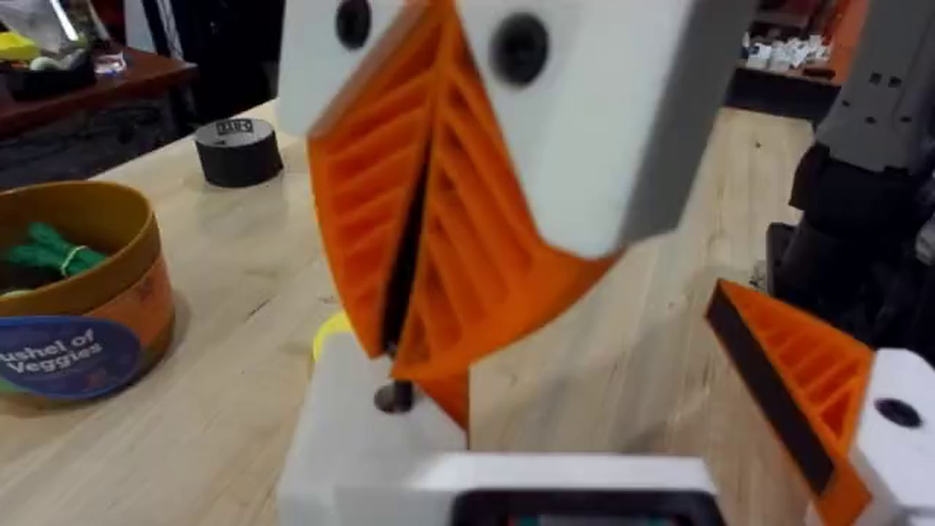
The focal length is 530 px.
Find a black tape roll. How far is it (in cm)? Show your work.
Location: (238, 151)
Endpoints: (200, 161), (277, 142)
Span in the image = sqrt((277 - 200)^2 + (161 - 142)^2) = 79 px
True span ≈ 8.3 cm
Distance = focal length * true span / span in the image = 530 * 8.3 / 79 = 55.7 cm
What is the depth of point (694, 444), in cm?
33.8
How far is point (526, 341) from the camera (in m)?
0.41
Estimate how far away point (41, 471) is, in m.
0.31
